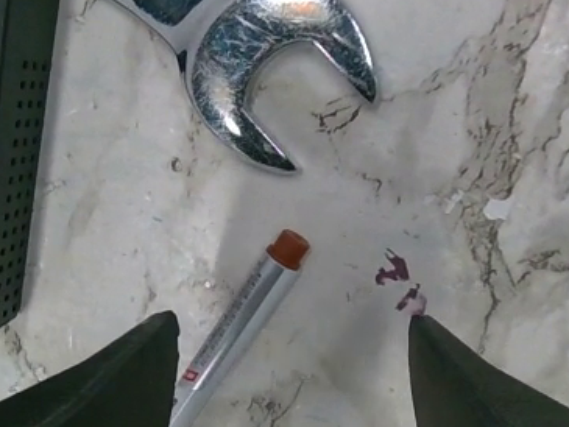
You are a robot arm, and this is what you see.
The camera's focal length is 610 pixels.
What's the camera depth reading for the point at (x=474, y=111)?
A: 162mm
B: 288mm
A
Now find how far the point at (x=2, y=92) is from the point at (x=2, y=265).
A: 98mm
B: 48mm
B
distance camera the point at (x=265, y=279)
A: 105mm
B: 176mm
B
Depth reading at the point at (x=325, y=248)?
A: 332mm
B: 173mm
C: 91mm
B
What is the depth value of the point at (x=109, y=50)?
A: 340mm
B: 170mm
B
please estimate depth for the point at (x=2, y=92)
A: 326mm
B: 70mm
C: 704mm
D: 151mm
D
